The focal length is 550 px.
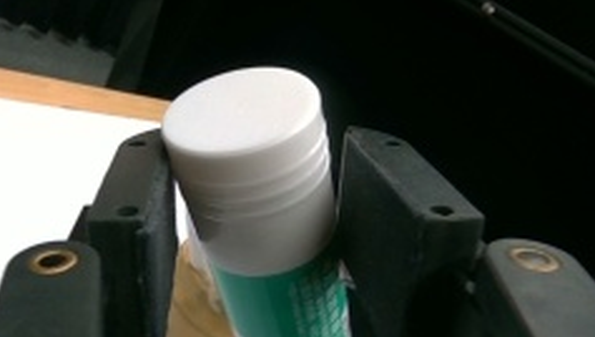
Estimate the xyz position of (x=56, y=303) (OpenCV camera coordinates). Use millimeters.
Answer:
(-29, 16, 62)

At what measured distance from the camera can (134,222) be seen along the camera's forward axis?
76mm

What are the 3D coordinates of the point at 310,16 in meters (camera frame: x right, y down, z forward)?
(0.025, -0.364, 1.351)

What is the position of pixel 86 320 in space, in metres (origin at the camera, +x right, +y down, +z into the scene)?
(-0.024, 0.018, 0.060)

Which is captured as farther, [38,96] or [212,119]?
[38,96]

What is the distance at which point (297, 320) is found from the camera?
11.1cm

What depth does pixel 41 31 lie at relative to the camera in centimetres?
234.5

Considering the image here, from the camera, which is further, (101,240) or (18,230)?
(18,230)

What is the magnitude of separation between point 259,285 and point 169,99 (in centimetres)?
151.9

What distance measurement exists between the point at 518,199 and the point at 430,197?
1130mm

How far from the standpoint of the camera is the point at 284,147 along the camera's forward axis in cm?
9.3

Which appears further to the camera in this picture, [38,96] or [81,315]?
[38,96]

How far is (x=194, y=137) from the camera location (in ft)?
0.317

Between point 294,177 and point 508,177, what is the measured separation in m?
1.123

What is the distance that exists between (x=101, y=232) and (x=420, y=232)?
4.5 cm

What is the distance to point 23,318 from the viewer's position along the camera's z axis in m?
0.059

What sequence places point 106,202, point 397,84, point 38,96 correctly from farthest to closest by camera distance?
1. point 397,84
2. point 38,96
3. point 106,202

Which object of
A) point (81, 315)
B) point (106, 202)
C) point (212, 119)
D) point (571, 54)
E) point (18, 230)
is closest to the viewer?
point (81, 315)

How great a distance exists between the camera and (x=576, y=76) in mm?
1098

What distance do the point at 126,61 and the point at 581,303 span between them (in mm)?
1665

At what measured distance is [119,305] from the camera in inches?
3.13

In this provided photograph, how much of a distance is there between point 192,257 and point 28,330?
0.233 meters

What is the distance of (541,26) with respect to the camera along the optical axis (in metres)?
1.155
